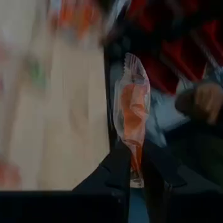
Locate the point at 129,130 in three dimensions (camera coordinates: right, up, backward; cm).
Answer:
(0.9, -1.0, -10.4)

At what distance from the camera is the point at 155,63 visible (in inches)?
85.41

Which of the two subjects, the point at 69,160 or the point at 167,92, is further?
the point at 167,92

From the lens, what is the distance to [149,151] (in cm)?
8.7

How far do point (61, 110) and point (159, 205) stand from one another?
1.014ft

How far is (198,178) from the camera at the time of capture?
63mm

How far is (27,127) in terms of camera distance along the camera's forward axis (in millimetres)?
294

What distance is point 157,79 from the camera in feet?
7.477

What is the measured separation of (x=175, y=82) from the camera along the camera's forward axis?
2.374 meters

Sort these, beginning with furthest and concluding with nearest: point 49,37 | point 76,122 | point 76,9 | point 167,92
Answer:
point 167,92
point 76,9
point 49,37
point 76,122

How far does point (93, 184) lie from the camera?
61 mm

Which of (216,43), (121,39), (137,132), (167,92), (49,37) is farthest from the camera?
(167,92)

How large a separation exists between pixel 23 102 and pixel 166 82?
7.196 ft

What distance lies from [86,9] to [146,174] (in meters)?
0.534

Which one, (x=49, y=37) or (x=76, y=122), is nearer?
(x=76, y=122)

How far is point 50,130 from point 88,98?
131 millimetres

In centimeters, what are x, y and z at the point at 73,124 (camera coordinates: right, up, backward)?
(-6.9, -2.3, -36.6)

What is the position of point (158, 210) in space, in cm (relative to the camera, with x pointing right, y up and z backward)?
(1.7, -3.6, -7.2)

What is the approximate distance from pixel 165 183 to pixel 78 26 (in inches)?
18.68

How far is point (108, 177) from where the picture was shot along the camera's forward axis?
0.065m

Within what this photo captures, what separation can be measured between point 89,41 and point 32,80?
9.48 inches

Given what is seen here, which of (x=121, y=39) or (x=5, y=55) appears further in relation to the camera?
(x=121, y=39)

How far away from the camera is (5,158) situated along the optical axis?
0.832ft
